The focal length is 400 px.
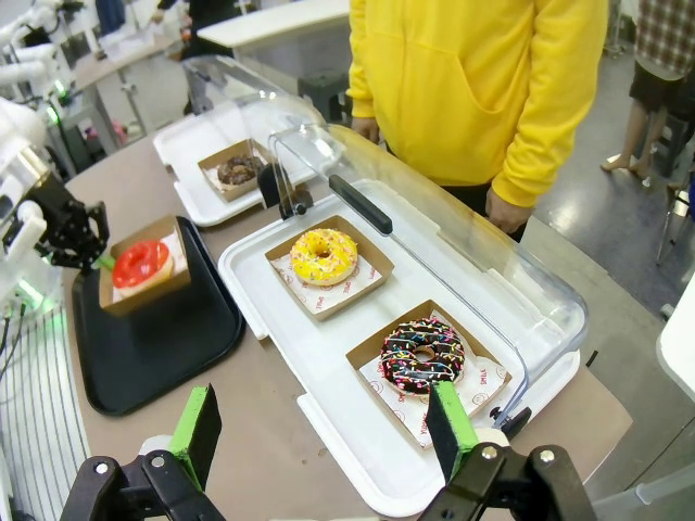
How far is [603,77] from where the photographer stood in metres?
2.595

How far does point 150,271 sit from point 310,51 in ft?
6.529

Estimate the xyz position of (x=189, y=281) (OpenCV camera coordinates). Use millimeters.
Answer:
(-234, 14, 579)

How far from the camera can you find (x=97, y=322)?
0.595 m

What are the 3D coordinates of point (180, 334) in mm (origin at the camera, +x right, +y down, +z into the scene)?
(-240, 93, 555)

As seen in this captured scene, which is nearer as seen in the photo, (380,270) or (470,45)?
(470,45)

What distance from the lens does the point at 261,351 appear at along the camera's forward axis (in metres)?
0.532

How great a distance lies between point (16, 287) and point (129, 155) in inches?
18.79

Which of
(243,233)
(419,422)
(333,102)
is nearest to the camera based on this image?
(419,422)

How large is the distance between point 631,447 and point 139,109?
10.566 feet

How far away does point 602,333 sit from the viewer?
4.310 ft

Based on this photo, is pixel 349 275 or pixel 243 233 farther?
pixel 243 233

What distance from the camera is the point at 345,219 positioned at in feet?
2.044

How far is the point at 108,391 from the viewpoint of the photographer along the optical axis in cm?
50.6

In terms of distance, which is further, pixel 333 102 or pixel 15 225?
pixel 333 102

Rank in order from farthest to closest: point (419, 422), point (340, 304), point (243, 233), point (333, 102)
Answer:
point (333, 102)
point (243, 233)
point (340, 304)
point (419, 422)

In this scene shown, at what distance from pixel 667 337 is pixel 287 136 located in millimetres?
610

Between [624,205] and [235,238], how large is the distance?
6.390 feet

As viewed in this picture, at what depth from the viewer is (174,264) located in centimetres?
56.0

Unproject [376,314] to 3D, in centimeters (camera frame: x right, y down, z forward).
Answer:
(4.5, 5.4, 51.5)

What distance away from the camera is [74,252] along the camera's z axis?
52.3 centimetres

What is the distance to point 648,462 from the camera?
0.944 meters

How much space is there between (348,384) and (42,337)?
2.710 feet
